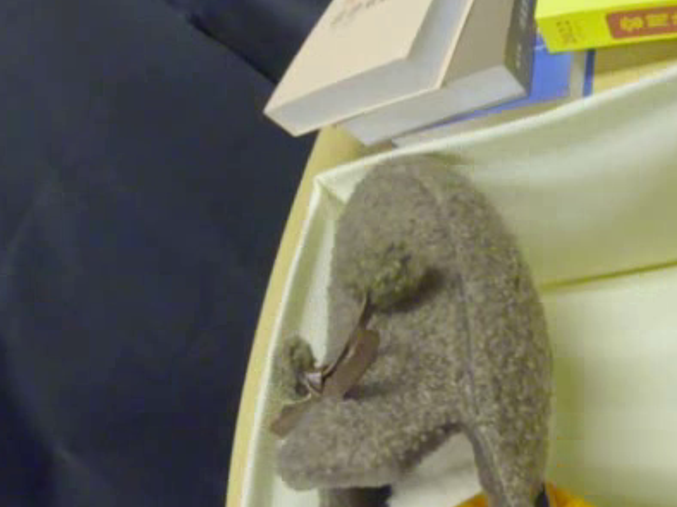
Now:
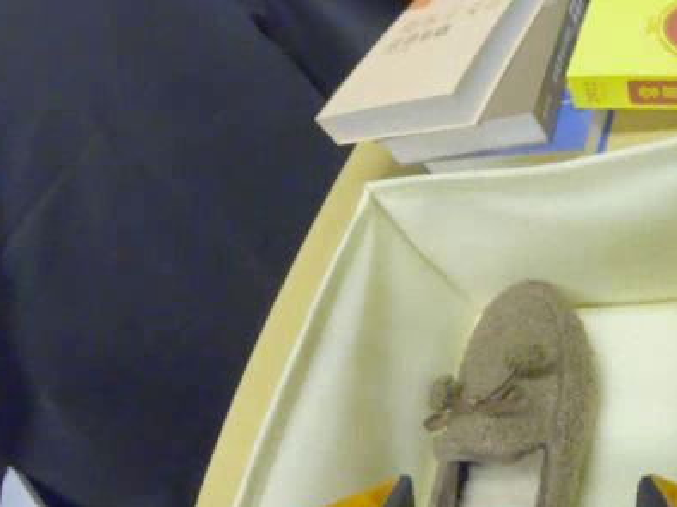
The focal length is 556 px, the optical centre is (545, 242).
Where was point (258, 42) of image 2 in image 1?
[199, 43]
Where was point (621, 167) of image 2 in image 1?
[631, 104]
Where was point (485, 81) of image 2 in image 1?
[444, 38]
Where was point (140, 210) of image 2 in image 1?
[111, 239]
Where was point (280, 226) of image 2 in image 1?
[261, 229]
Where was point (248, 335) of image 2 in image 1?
[250, 350]
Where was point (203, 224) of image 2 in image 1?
[180, 241]
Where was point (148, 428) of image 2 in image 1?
[169, 463]
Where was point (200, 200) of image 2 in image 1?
[171, 217]
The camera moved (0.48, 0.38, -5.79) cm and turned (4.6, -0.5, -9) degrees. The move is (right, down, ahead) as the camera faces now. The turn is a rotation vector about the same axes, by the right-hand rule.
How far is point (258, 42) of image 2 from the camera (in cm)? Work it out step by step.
In image 1: (199, 43)
Lens distortion: too large to triangulate
Depth by eye ≈ 83.0 cm
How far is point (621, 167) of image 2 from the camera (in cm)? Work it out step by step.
In image 1: (631, 104)
Lens distortion: too large to triangulate
Depth by eye ≈ 23.5 cm
